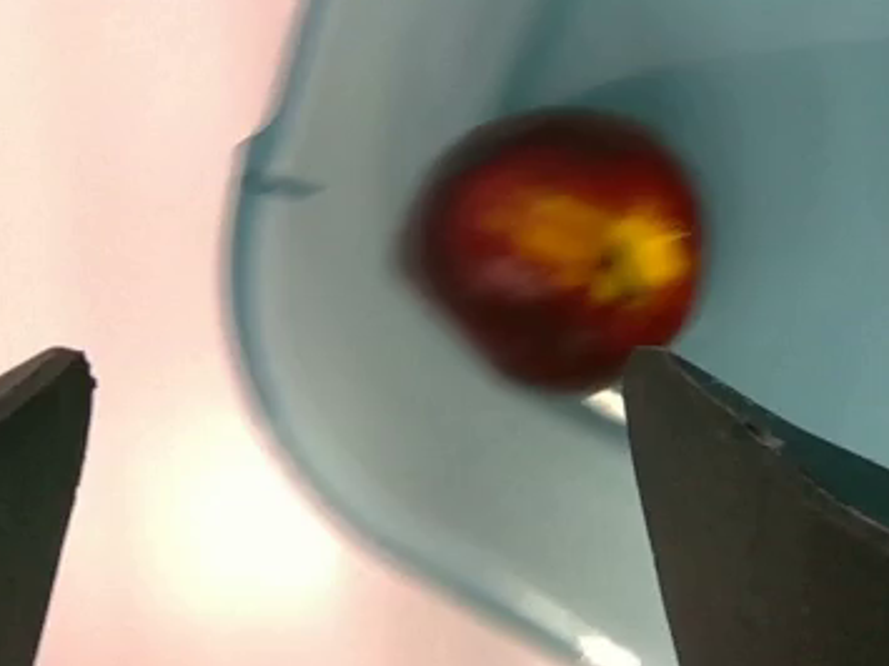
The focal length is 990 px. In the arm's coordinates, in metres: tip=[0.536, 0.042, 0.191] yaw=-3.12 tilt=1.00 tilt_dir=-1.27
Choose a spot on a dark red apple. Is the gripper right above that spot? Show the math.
Dark red apple: pixel (549, 236)
Going straight down, the gripper lands at: (523, 340)
Offset right in the picture: about 0.008 m
Offset up in the picture: about 0.026 m
Picture right, in the arm's axes = (cos(yaw), sin(yaw)) = (cos(-3.12), sin(-3.12)) = (-1.000, -0.022)
Picture up, in the arm's axes = (-sin(yaw), cos(yaw)) = (0.022, -1.000)
Move = offset right * picture right + offset up * picture up = 0.008 * (-1.000, -0.022) + 0.026 * (0.022, -1.000) = (-0.007, -0.026) m
Target = tip + move = (0.536, 0.042) + (-0.007, -0.026) = (0.529, 0.016) m
Length of the move = sqrt((-0.007)^2 + (-0.026)^2) = 0.027 m
Lined up (within 0.02 m)? 0.027 >= 0.02, so no
